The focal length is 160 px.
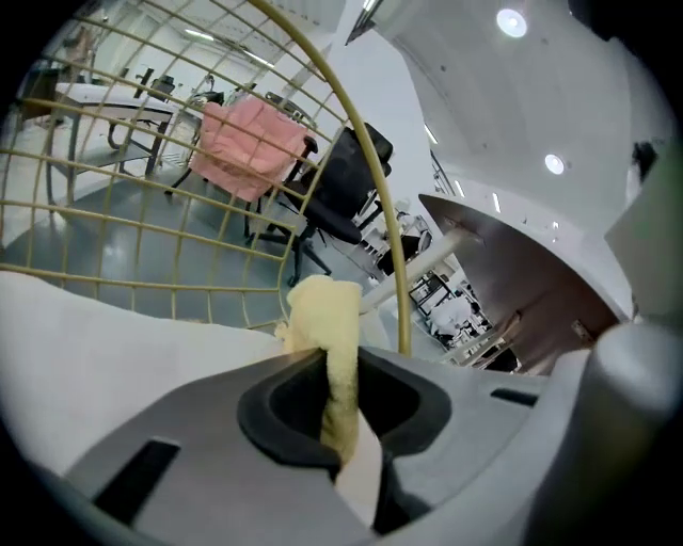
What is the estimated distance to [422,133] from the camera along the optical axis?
266.7 centimetres

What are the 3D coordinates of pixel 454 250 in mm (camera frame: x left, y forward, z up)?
(-239, 294, 40)

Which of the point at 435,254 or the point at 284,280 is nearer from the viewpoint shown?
the point at 435,254

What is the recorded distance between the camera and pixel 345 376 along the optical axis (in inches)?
3.46

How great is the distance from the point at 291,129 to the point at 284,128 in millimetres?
62

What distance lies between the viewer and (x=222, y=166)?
0.685 m

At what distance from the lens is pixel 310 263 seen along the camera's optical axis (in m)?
1.321

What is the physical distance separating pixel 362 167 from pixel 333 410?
1.367 meters

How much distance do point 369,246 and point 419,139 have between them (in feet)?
9.100

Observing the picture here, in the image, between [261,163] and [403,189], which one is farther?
[403,189]

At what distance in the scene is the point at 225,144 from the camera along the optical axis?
640 millimetres

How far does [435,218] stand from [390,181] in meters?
3.438

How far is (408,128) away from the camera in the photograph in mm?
2553

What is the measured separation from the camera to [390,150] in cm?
106.3

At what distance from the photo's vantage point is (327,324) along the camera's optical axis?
0.099 m

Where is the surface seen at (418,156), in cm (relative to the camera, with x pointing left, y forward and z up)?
(-178.0, 296.8, 255.6)

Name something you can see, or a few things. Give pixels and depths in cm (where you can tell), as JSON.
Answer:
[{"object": "pink cloth", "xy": [245, 145], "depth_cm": 88.8}, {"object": "black office chair", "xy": [343, 193], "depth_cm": 115.5}, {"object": "white seat", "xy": [107, 352]}]

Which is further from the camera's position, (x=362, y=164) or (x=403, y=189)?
(x=403, y=189)
